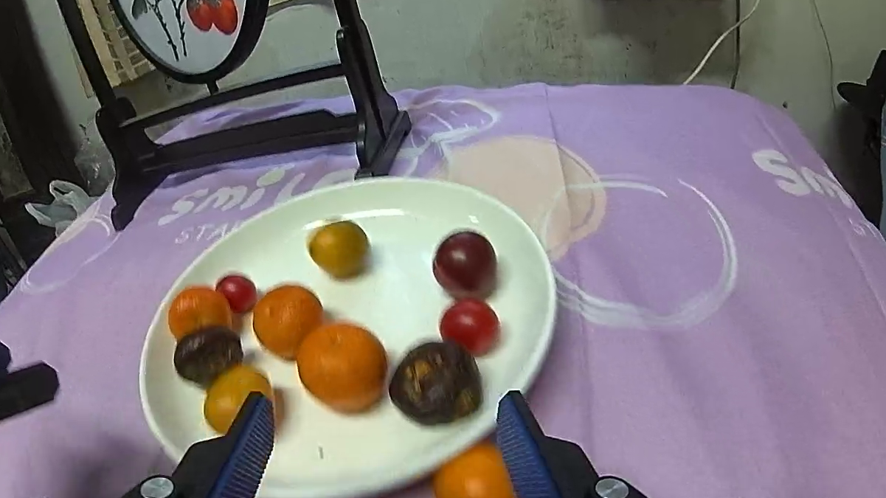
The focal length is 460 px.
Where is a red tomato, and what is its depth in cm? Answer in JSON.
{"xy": [468, 322], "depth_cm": 22.7}
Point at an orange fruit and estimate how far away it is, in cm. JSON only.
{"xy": [341, 359], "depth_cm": 21.3}
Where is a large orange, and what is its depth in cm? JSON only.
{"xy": [198, 305], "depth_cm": 27.1}
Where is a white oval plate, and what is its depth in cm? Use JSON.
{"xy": [329, 456], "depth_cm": 21.3}
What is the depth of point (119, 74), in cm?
91.3
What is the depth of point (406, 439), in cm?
21.1
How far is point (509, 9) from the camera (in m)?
0.82
